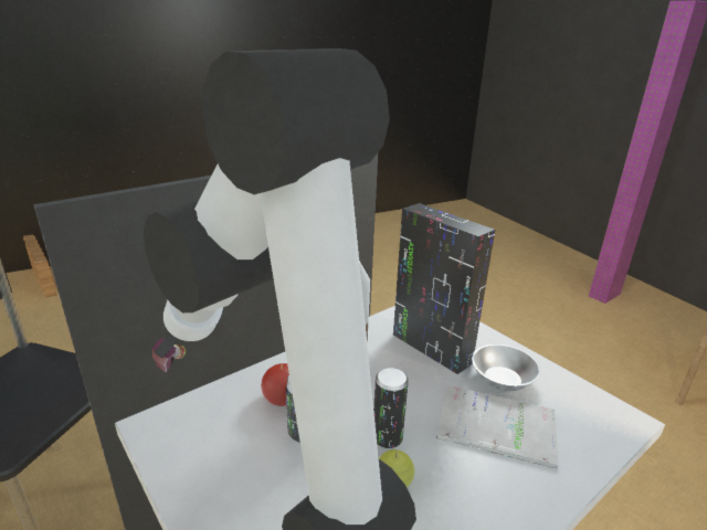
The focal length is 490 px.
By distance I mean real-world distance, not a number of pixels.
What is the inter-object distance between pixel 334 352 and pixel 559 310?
2.615 meters

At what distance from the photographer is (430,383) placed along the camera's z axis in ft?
3.197

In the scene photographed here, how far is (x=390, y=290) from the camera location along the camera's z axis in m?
2.903

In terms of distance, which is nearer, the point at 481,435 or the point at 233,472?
the point at 233,472

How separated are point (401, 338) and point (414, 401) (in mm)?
197

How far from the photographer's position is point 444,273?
94.8 centimetres

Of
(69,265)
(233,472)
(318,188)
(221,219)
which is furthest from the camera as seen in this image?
(69,265)

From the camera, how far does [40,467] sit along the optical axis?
1.713 m

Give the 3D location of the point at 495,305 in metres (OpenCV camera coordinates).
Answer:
(0.809, 0.230, 2.785)

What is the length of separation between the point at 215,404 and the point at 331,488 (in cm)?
49.6

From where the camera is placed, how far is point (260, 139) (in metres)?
0.342

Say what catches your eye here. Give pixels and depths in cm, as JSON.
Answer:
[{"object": "bowl", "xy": [505, 367], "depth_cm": 101.9}, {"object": "can", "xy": [390, 406], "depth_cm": 77.7}, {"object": "box", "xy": [441, 284], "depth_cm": 96.3}, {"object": "book", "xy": [499, 426], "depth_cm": 86.2}]

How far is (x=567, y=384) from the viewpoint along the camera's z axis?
3.222 feet

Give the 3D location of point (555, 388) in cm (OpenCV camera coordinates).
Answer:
(40.1, 24.5, 97.2)

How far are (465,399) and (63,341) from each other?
217.7 cm

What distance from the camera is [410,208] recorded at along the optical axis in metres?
0.987

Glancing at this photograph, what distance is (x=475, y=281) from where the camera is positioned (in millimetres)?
913
